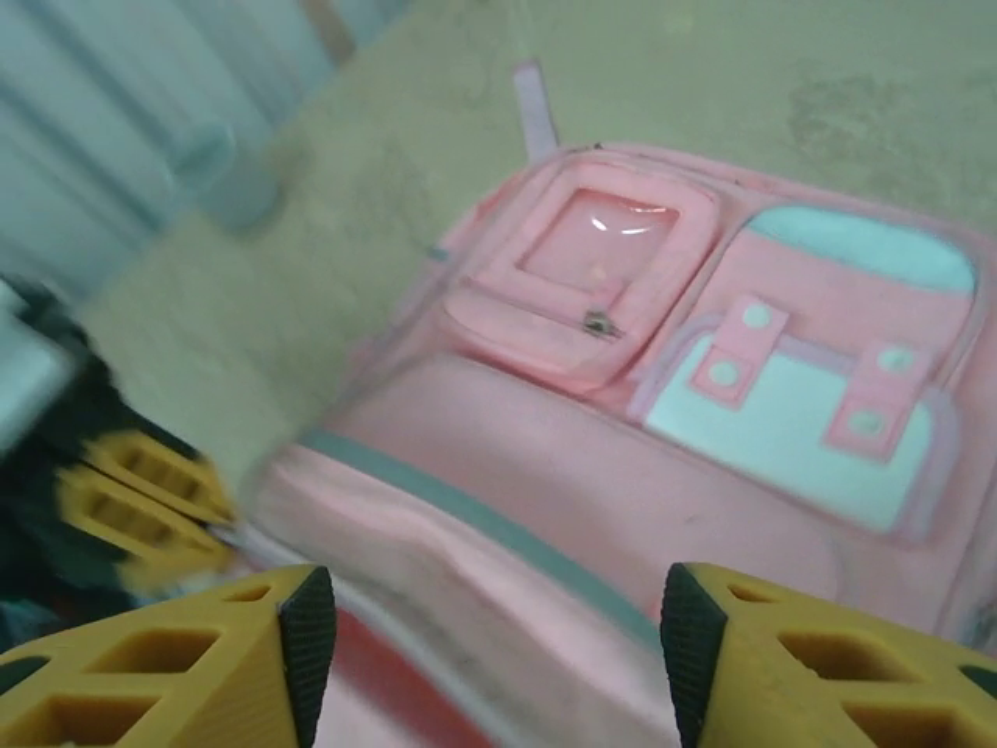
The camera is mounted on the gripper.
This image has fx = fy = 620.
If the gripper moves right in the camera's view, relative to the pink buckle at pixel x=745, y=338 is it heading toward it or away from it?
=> toward it
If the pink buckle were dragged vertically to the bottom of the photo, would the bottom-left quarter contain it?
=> no
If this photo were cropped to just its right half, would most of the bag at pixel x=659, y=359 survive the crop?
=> yes
